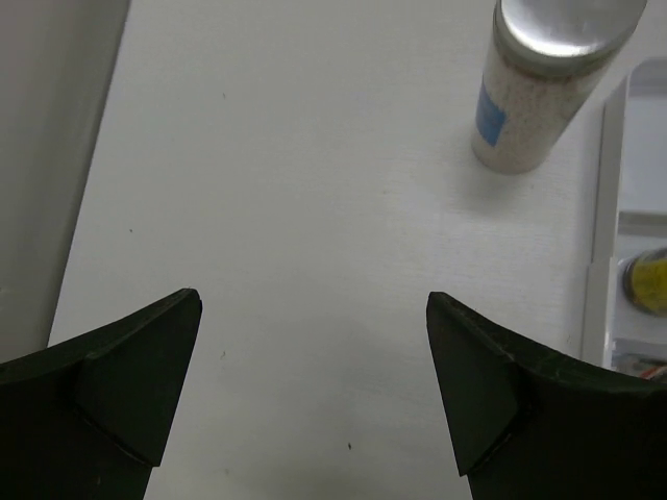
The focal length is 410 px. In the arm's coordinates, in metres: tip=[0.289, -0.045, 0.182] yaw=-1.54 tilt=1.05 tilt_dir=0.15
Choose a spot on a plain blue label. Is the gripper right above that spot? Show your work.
Plain blue label: at (490, 119)
Going straight down, the gripper lands at: (370, 309)
Gap right in the picture ≈ 0.085 m
Gap up in the picture ≈ 0.112 m
Picture right, in the arm's axes = (cos(yaw), sin(yaw)) = (cos(-1.54), sin(-1.54)) = (0.031, -1.000)
Picture up, in the arm's axes = (-sin(yaw), cos(yaw)) = (1.000, 0.031)
Move = gap right × picture right + gap up × picture up = 0.085 × (0.031, -1.000) + 0.112 × (1.000, 0.031) = (0.115, -0.082) m
Goal = tip + move = (0.289, -0.045) + (0.115, -0.082) = (0.404, -0.127) m
Distance to move = √(0.115² + (-0.082)²) = 0.141 m
Lined up (within 0.02 m)? 0.141 ≥ 0.02, so no
